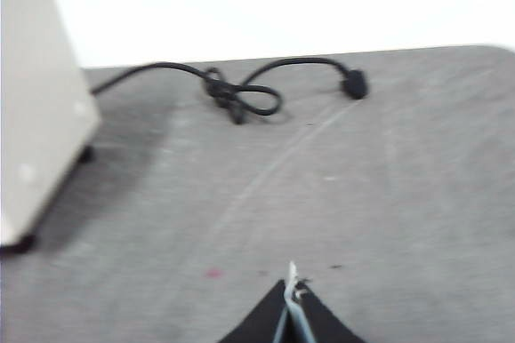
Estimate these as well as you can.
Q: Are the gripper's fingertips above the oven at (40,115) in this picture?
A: No.
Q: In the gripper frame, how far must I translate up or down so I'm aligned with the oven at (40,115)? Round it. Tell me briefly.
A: Should be 3 centimeters up.
